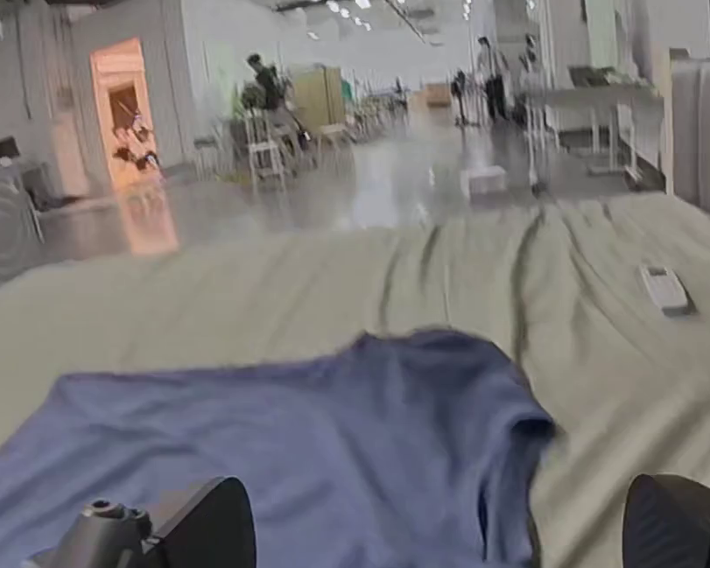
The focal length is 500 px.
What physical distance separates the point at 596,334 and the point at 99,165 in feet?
27.93

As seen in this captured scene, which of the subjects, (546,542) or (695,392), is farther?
(695,392)

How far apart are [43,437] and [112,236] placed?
434.9 centimetres

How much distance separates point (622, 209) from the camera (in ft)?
3.34

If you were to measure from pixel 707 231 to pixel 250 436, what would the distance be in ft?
2.88

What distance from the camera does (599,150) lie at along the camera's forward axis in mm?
4427

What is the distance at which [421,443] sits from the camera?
459 millimetres

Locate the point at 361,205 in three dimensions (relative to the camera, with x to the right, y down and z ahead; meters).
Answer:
(0.041, -0.607, 3.813)

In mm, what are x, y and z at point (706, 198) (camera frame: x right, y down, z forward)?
(760, -186, 883)

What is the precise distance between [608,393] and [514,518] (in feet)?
0.65

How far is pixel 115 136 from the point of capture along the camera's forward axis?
741.9 cm

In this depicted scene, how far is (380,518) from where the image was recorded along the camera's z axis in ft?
1.25

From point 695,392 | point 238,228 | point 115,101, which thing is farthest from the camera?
point 115,101

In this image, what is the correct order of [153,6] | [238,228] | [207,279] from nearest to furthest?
[207,279] < [238,228] < [153,6]

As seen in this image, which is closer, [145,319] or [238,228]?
[145,319]

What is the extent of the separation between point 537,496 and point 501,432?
74 millimetres

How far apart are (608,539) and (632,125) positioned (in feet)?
12.96

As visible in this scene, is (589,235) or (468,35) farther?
(468,35)

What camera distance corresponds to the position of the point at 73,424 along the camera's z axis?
574 mm

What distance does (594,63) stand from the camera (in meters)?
3.79

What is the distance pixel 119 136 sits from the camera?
7430mm

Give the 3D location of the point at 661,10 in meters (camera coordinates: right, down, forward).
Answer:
(2.035, -1.901, 2.602)

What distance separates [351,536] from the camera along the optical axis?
14.51 inches
